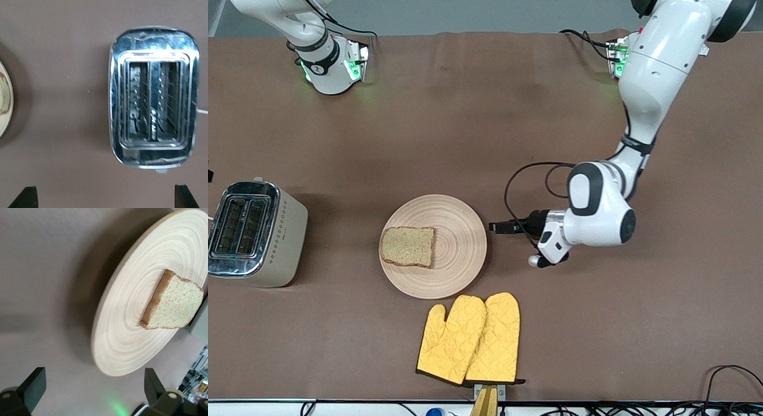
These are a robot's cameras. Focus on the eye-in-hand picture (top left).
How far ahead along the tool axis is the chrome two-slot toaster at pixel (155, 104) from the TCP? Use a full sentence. In the gripper's forward direction, the gap from the tips to the chrome two-slot toaster at pixel (155, 104) measures 24.0cm.
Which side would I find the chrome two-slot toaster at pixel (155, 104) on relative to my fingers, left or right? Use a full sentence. Compared with the jaws, the chrome two-slot toaster at pixel (155, 104) is off to the right.
